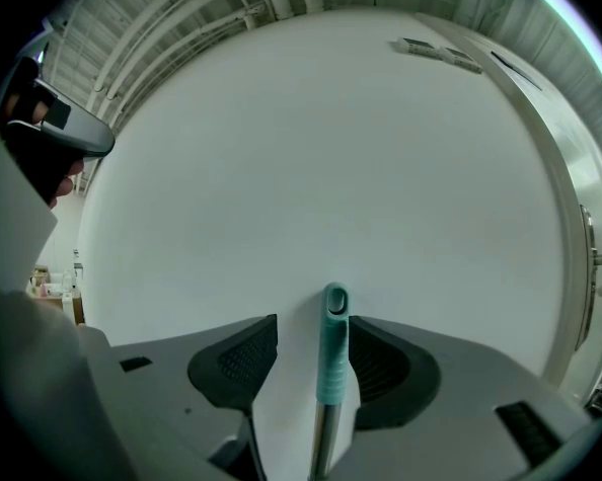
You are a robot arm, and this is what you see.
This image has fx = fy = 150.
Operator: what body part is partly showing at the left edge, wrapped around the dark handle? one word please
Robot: hand
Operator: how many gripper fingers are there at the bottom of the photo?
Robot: two
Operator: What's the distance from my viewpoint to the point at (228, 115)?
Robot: 19.8 centimeters.
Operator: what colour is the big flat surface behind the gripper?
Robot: it's white.
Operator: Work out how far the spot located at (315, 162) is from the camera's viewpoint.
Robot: 14.5 centimeters.
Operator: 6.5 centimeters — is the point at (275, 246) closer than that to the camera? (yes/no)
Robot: No.
